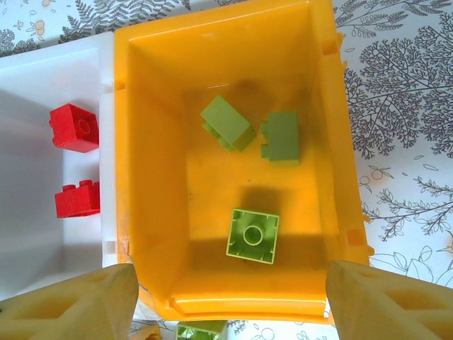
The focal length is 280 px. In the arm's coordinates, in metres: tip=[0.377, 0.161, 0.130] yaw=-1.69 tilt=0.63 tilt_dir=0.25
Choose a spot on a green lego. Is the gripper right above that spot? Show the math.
Green lego: at (252, 240)
Where the gripper would land: (266, 243)
Gap right in the image ≈ -0.009 m
Gap up in the image ≈ 0.002 m
Image right, in the arm's axes = (cos(yaw), sin(yaw)) = (cos(-1.69), sin(-1.69)) = (-0.119, -0.993)
Image up, in the arm's axes = (-sin(yaw), cos(yaw)) = (0.993, -0.119)
Move = gap right × image right + gap up × image up = -0.009 × (-0.119, -0.993) + 0.002 × (0.993, -0.119) = (0.003, 0.009) m
New position = tip + move = (0.377, 0.161) + (0.003, 0.009) = (0.380, 0.170) m
Length of the move = √(0.003² + 0.009²) = 0.009 m
Lined up (within 0.02 m)? 0.009 < 0.02, so yes
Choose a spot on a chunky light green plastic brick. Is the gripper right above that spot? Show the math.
Chunky light green plastic brick: at (199, 326)
Where the gripper would land: (266, 243)
Gap right in the image ≈ -0.049 m
Gap up in the image ≈ -0.058 m
Image right, in the arm's axes = (cos(yaw), sin(yaw)) = (cos(-1.69), sin(-1.69)) = (-0.119, -0.993)
Image up, in the arm's axes = (-sin(yaw), cos(yaw)) = (0.993, -0.119)
Move = gap right × image right + gap up × image up = -0.049 × (-0.119, -0.993) + (-0.058) × (0.993, -0.119) = (-0.052, 0.056) m
New position = tip + move = (0.377, 0.161) + (-0.052, 0.056) = (0.325, 0.217) m
Length of the move = √((-0.052)² + 0.056²) = 0.076 m
Lined up (within 0.02 m)? 0.076 ≥ 0.02, so no
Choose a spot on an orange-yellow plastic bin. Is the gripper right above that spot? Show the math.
Orange-yellow plastic bin: at (265, 54)
Where the gripper would land: (266, 243)
Gap right in the image ≈ 0.007 m
Gap up in the image ≈ 0.118 m
Image right, in the arm's axes = (cos(yaw), sin(yaw)) = (cos(-1.69), sin(-1.69)) = (-0.119, -0.993)
Image up, in the arm's axes = (-sin(yaw), cos(yaw)) = (0.993, -0.119)
Move = gap right × image right + gap up × image up = 0.007 × (-0.119, -0.993) + 0.118 × (0.993, -0.119) = (0.116, -0.021) m
New position = tip + move = (0.377, 0.161) + (0.116, -0.021) = (0.493, 0.140) m
Length of the move = √(0.116² + (-0.021)²) = 0.118 m
Lined up (within 0.02 m)? 0.118 ≥ 0.02, so no
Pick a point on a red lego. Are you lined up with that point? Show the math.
Red lego: at (73, 124)
Where the gripper would land: (266, 243)
Gap right in the image ≈ -0.145 m
Gap up in the image ≈ 0.089 m
Image right, in the arm's axes = (cos(yaw), sin(yaw)) = (cos(-1.69), sin(-1.69)) = (-0.119, -0.993)
Image up, in the arm's axes = (-sin(yaw), cos(yaw)) = (0.993, -0.119)
Move = gap right × image right + gap up × image up = -0.145 × (-0.119, -0.993) + 0.089 × (0.993, -0.119) = (0.106, 0.133) m
New position = tip + move = (0.377, 0.161) + (0.106, 0.133) = (0.483, 0.294) m
Length of the move = √(0.106² + 0.133²) = 0.170 m
Lined up (within 0.02 m)? 0.170 ≥ 0.02, so no
